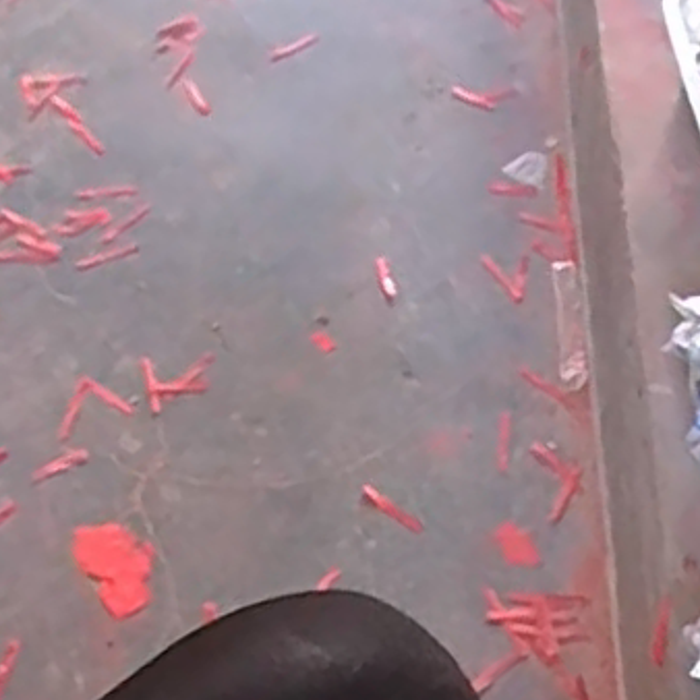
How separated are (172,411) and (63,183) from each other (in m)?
0.306

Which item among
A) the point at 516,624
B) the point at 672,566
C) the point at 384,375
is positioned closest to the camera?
the point at 672,566

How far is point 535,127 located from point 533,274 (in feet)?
0.659

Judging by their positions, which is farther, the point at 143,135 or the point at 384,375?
the point at 143,135

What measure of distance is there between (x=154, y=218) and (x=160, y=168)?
6.2 cm

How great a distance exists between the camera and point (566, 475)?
3.119 ft

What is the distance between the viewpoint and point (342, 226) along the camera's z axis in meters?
1.129

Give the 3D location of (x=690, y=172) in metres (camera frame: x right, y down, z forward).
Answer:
(0.266, -0.138, 0.903)

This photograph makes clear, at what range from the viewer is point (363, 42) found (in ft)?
4.280

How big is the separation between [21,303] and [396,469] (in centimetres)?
38.8

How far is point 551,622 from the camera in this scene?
34.33 inches

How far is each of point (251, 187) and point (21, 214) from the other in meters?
0.228

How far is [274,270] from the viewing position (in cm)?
109.3

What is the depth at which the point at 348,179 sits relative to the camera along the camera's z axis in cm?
116.3

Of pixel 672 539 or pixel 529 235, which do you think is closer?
pixel 672 539

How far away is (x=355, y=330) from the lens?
1051 millimetres

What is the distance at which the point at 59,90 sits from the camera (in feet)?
4.138

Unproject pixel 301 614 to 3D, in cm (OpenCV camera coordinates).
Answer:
(-1.7, 9.1, 39.4)

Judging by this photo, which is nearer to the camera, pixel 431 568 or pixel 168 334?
pixel 431 568

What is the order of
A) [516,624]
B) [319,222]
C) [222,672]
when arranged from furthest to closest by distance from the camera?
[319,222] > [516,624] > [222,672]

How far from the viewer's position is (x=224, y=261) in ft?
3.592

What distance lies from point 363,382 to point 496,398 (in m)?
0.116

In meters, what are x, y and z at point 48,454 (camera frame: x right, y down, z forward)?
(-0.254, 0.089, 0.984)
